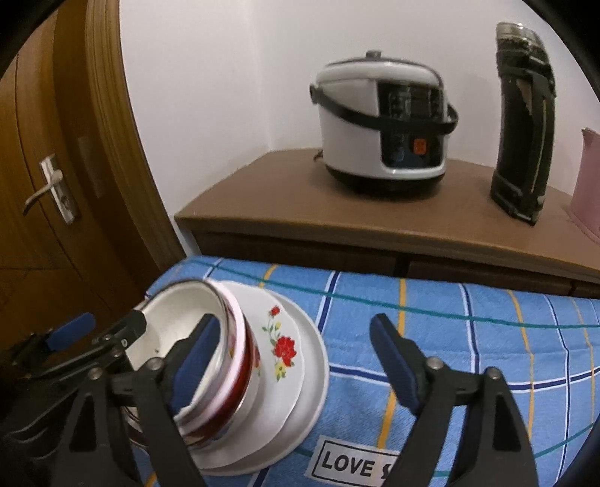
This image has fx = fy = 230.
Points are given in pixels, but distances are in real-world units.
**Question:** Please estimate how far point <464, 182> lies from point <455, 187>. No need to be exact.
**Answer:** 2 inches

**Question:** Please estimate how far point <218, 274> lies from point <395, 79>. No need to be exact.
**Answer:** 13 inches

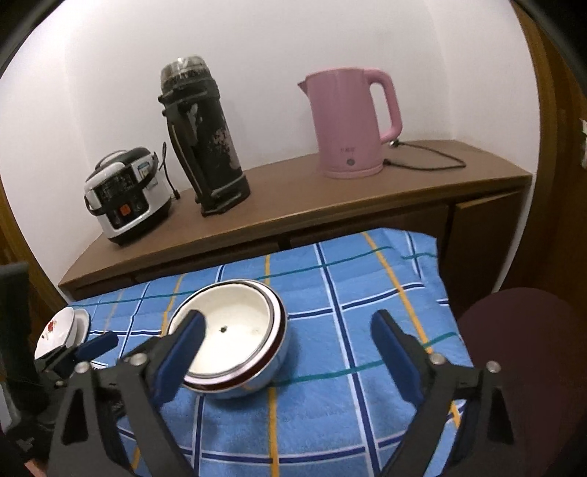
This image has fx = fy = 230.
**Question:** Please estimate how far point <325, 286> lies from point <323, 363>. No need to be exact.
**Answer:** 4 inches

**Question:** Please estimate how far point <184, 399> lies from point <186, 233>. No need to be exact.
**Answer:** 12 inches

